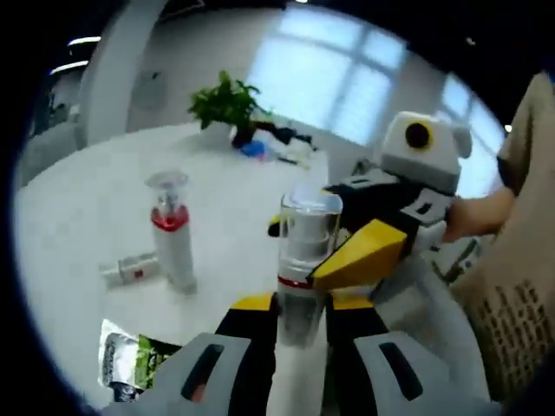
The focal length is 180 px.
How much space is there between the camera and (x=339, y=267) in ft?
0.235

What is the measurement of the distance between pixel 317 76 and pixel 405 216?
219.6 centimetres

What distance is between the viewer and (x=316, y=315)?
0.315 ft

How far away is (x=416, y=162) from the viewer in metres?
0.128

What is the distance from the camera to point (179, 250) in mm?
174

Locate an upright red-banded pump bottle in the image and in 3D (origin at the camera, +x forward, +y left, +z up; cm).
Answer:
(172, 232), at (15.5, 12.4, -2.0)

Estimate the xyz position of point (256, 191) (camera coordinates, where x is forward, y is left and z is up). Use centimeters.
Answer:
(54.0, 11.6, 6.7)

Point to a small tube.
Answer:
[130, 269]

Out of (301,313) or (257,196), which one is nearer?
(301,313)

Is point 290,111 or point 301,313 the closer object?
point 301,313

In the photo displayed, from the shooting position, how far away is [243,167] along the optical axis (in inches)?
26.48

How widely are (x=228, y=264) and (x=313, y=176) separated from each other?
633mm

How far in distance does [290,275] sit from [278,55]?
2.360m

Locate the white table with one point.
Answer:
[78, 217]

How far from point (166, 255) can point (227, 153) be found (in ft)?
2.250

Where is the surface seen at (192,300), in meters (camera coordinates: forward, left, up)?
(0.209, 0.145, -0.123)

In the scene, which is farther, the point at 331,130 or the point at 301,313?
the point at 331,130

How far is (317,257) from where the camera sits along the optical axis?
0.083 metres

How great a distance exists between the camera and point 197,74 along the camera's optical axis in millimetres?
1623

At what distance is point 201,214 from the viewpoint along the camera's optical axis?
37.1 cm
